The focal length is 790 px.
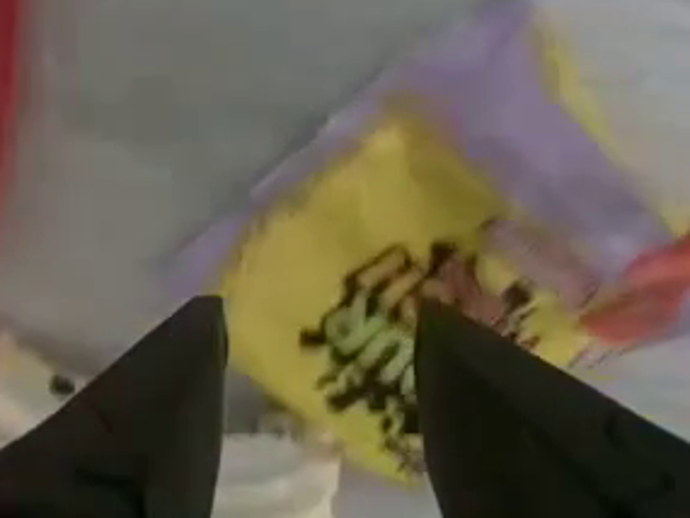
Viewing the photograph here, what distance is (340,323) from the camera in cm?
13.6

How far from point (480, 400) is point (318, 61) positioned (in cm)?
6.0

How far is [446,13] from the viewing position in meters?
0.121

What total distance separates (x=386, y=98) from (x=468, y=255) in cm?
2.9

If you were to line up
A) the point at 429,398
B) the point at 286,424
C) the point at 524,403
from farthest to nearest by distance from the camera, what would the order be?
the point at 286,424 > the point at 429,398 > the point at 524,403

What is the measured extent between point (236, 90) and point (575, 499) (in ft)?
0.256

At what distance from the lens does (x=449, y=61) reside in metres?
0.125

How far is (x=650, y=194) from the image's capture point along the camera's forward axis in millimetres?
144

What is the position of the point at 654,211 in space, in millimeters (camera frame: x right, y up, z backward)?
(53, 9, -143)

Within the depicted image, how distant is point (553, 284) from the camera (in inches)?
5.33

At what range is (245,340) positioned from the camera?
13.5 cm

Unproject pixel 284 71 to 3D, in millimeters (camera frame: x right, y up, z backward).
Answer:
(-10, 29, -121)

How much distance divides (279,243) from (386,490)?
71 mm

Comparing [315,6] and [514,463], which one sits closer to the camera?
[514,463]

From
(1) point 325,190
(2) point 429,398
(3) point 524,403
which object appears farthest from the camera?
(1) point 325,190

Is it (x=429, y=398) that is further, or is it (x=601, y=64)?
(x=601, y=64)

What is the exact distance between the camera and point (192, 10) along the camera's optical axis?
0.113 metres

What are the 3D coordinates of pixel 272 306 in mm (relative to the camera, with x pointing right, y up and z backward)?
(-12, -8, -131)

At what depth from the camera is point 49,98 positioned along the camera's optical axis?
0.379 feet

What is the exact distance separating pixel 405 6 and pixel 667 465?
0.077m

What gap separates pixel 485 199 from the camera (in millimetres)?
130

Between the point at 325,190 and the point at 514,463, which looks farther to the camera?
the point at 325,190

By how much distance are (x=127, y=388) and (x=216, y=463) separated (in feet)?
0.082
